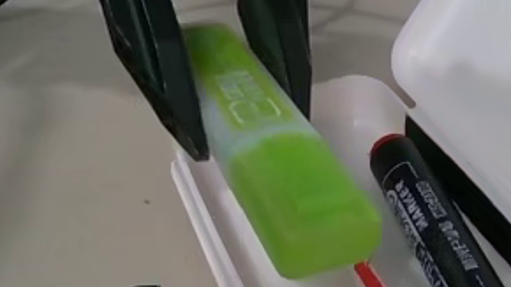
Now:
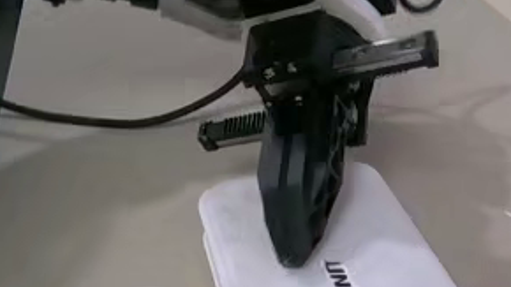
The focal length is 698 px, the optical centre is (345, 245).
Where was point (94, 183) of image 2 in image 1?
[28, 124]
